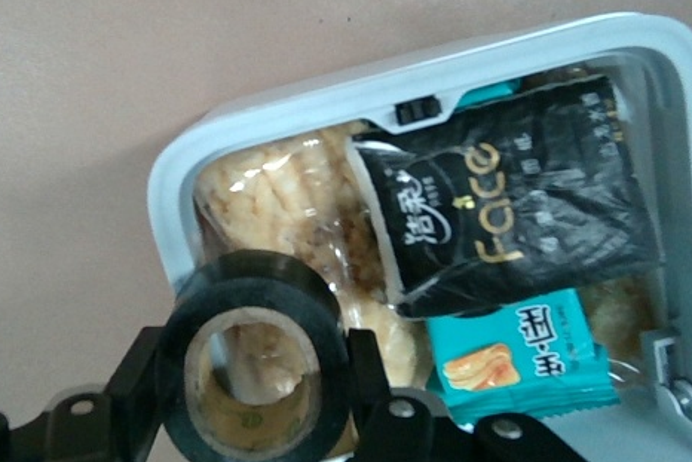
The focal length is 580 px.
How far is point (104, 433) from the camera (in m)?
0.106
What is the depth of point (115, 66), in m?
0.254
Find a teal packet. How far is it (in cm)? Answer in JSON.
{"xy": [527, 357], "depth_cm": 17.5}
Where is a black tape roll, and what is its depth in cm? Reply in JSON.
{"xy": [239, 441], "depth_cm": 14.4}
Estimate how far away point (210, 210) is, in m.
0.164
